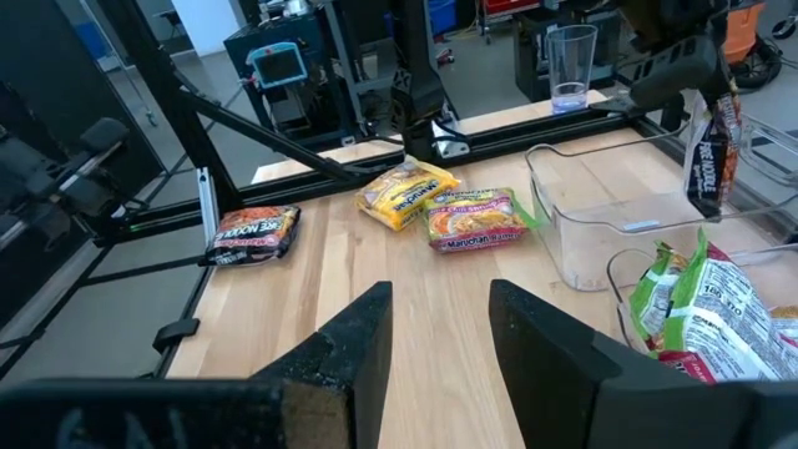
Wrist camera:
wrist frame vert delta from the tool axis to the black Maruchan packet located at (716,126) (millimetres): 13 up
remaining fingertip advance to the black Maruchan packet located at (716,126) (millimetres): 290
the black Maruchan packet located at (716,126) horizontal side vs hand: right
